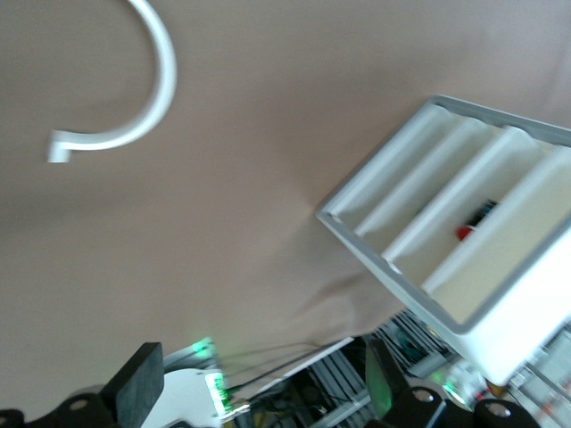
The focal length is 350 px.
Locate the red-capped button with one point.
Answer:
[464,234]

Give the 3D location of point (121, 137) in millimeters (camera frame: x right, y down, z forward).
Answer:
(-172, -83, 356)

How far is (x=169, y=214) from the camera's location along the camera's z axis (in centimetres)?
44.4

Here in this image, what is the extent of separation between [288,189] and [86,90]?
11.16 inches

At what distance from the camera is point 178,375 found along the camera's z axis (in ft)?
1.97

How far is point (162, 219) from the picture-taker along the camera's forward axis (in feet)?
1.45

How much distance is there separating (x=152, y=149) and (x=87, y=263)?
0.544ft

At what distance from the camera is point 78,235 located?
0.40m

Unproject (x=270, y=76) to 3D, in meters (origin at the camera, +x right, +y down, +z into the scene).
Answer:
(-0.021, -0.171, 0.416)

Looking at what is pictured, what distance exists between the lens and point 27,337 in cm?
43.2

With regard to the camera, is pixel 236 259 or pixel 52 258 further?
pixel 236 259

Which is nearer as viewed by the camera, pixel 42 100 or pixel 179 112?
pixel 42 100

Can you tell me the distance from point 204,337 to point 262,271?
15.5 cm

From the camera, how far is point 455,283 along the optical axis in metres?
0.40

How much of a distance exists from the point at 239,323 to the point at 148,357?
0.51 meters

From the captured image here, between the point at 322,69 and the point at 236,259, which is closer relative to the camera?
the point at 322,69

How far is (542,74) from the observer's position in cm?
68.4

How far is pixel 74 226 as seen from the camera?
39.2 cm
